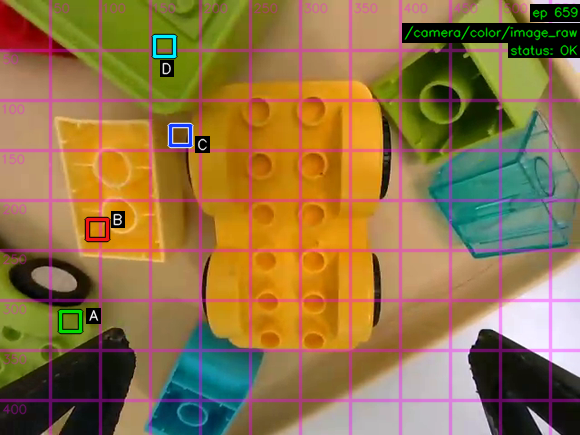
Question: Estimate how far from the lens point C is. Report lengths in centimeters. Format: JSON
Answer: {"estimate_cm": 13.2}

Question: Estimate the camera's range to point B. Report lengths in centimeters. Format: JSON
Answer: {"estimate_cm": 12.5}

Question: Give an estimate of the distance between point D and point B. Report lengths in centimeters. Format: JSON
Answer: {"estimate_cm": 6.8}

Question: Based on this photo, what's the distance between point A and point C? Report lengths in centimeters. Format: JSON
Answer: {"estimate_cm": 8.4}

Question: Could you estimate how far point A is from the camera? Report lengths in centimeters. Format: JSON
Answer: {"estimate_cm": 13.6}

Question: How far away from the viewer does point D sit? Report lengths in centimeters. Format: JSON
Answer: {"estimate_cm": 9.7}

